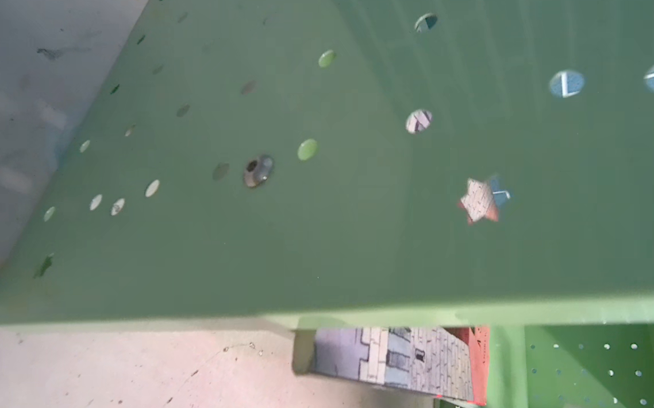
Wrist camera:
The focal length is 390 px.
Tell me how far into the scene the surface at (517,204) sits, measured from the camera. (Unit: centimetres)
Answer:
Roughly 6.1 cm
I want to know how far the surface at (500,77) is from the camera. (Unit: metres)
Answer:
Roughly 0.077 m
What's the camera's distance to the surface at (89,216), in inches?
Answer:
Roughly 5.9 in
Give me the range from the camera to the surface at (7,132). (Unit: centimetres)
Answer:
Roughly 17.8 cm
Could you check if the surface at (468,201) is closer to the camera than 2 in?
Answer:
No
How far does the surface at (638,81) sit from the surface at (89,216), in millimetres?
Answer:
Roughly 163 mm
